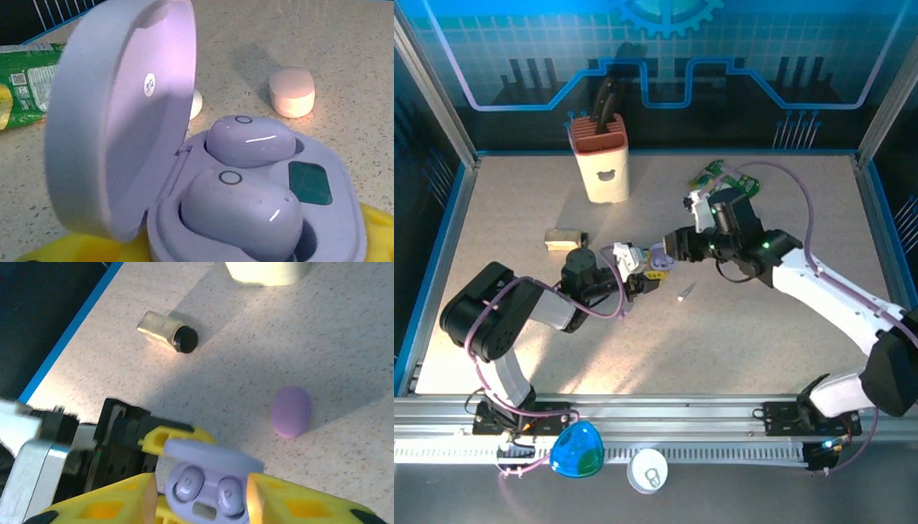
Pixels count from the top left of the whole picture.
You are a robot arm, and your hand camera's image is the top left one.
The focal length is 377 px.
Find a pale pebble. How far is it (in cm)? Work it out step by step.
Position in the image: (291, 92)
Edge pixels: (269, 92), (315, 92)
Span in the image = 315 - 269 = 46 px
True span ≈ 4.1 cm
Depth = focal length × true span / span in the image = 377 × 4.1 / 46 = 33.6 cm
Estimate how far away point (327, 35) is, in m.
0.485
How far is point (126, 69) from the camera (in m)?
0.071
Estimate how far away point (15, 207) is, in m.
0.268
